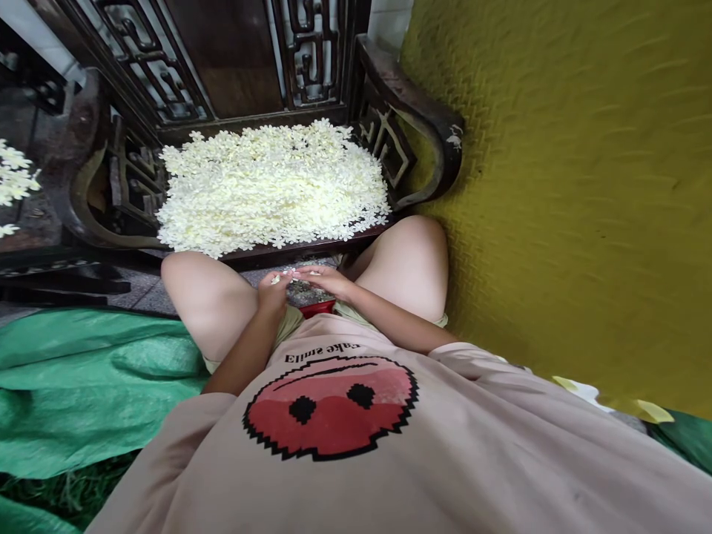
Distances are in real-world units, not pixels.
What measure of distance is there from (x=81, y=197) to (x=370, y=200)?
0.558 m

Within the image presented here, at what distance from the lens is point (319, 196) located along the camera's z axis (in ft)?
1.661

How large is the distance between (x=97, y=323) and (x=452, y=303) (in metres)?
0.844

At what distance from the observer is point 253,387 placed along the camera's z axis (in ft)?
0.869

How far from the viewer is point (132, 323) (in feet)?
1.624

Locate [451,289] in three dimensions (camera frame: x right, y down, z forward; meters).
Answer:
(0.199, 0.064, 0.543)

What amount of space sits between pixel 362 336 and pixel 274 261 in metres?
0.588

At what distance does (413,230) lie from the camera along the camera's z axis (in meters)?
0.481

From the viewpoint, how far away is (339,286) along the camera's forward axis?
16.41 inches

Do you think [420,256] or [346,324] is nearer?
[346,324]

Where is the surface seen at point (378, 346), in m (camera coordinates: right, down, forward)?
(0.031, 0.154, 0.353)

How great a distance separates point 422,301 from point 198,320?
1.294 feet

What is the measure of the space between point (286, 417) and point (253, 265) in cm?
72.4

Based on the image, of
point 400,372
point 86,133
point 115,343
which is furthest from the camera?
point 115,343

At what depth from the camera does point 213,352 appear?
1.167ft

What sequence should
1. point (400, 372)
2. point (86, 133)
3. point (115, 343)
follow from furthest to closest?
point (115, 343) → point (86, 133) → point (400, 372)

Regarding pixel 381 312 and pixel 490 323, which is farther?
pixel 490 323

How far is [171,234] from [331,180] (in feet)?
1.289

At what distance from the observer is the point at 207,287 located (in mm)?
363

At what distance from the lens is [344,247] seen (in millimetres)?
842

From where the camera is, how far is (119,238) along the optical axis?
33.7 centimetres

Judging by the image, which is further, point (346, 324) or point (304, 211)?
point (304, 211)

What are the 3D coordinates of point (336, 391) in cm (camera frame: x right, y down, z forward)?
(-2.0, 16.4, 23.2)
